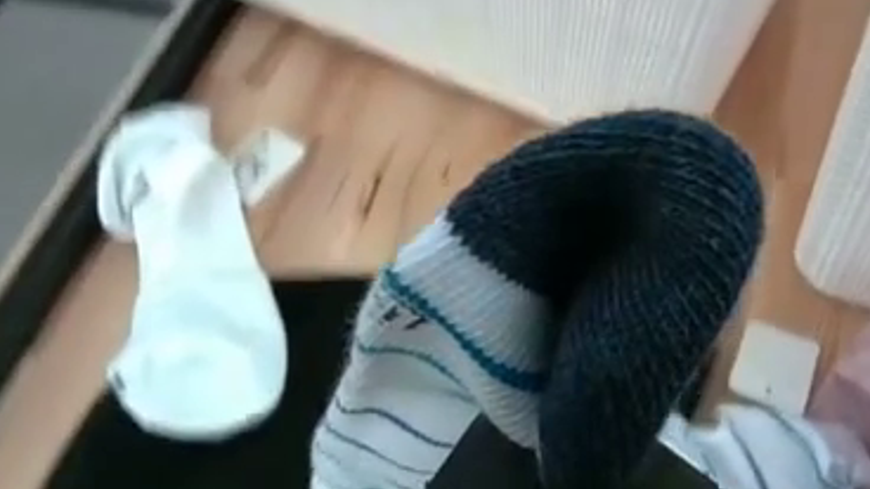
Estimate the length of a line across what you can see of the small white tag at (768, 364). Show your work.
Real size: about 3.4 cm
Edges: (739, 355), (811, 378)
Apparent size = sqrt((811 - 739)^2 + (378 - 355)^2) = 76 px
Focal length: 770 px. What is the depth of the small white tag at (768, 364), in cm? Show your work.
Depth = focal length * real size / apparent size = 770 * 3.4 / 76 = 34.4 cm
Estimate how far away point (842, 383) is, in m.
0.321
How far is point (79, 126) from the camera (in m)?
1.670
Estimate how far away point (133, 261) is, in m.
0.428
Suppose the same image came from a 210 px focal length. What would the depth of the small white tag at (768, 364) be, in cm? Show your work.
Depth = focal length * real size / apparent size = 210 * 3.4 / 76 = 9.4 cm
